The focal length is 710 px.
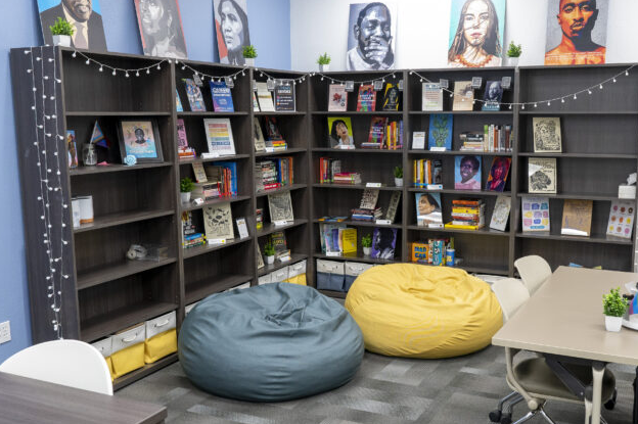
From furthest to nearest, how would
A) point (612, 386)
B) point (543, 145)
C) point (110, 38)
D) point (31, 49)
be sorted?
1. point (543, 145)
2. point (110, 38)
3. point (31, 49)
4. point (612, 386)

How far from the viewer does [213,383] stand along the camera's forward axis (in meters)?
4.11

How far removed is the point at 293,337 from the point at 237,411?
0.52m

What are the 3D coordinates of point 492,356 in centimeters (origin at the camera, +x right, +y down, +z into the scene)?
(119, 99, 478)

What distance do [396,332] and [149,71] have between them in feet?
7.70

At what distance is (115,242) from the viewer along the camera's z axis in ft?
15.5

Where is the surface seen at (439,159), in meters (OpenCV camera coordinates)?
(1.04, -0.45, 6.08)

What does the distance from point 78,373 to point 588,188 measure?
175 inches

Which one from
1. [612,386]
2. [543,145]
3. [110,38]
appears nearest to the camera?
[612,386]

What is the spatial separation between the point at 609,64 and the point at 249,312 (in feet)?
10.4

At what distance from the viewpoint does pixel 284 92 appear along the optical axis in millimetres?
5973

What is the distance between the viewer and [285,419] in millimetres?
3836

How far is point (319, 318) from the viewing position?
4432mm

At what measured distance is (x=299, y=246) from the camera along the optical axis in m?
6.39

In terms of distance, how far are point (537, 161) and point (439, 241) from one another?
3.47 feet

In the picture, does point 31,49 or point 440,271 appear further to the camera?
point 440,271

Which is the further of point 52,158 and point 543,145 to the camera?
point 543,145

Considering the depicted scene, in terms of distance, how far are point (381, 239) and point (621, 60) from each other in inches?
96.1

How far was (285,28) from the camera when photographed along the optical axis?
6.59m

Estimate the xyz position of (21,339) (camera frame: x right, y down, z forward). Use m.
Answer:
(-1.71, 0.74, 4.21)

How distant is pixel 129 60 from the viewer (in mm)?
4530

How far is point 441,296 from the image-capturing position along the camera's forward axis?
4.98 m

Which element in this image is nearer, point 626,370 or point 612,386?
point 612,386
